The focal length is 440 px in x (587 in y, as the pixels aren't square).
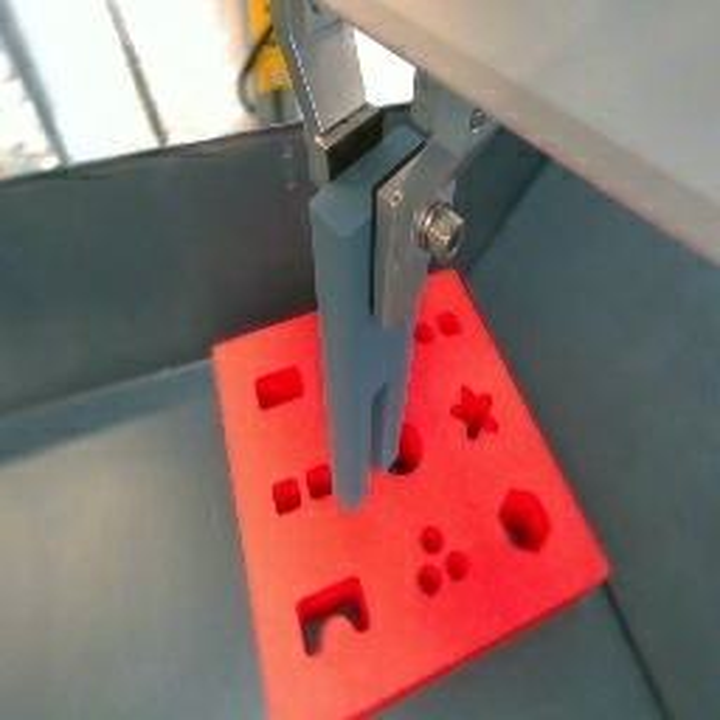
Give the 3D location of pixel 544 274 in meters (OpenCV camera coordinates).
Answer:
(0.180, -0.060, 0.409)

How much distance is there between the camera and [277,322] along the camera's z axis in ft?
1.42

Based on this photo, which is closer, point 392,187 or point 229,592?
point 392,187

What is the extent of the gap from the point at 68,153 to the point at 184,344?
0.494ft

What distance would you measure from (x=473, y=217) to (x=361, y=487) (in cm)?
29.0

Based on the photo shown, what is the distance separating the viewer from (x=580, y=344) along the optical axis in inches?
14.75

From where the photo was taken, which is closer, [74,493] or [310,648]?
[310,648]

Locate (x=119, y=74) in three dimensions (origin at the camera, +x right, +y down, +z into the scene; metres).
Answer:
(-0.193, -0.178, 0.361)

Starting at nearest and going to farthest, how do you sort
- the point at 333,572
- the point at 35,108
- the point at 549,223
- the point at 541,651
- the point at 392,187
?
1. the point at 392,187
2. the point at 333,572
3. the point at 541,651
4. the point at 35,108
5. the point at 549,223

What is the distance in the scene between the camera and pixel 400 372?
19.3 centimetres

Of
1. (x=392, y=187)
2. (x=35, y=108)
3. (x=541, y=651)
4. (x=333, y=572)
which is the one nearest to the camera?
(x=392, y=187)

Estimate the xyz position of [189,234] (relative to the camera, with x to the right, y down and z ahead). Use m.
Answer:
(-0.135, -0.078, 0.363)

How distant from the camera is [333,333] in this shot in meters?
0.15

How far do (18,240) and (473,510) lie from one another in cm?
35.9

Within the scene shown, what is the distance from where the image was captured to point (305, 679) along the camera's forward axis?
0.26 metres

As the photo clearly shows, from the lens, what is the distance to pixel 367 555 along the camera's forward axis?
29.2 centimetres

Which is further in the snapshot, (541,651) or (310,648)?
(541,651)

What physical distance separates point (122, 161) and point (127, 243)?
4.8 centimetres

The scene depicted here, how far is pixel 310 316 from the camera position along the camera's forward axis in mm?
385

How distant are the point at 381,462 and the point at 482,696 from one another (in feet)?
0.54

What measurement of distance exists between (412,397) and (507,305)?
148 millimetres

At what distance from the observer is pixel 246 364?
359 millimetres

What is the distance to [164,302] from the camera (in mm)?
383
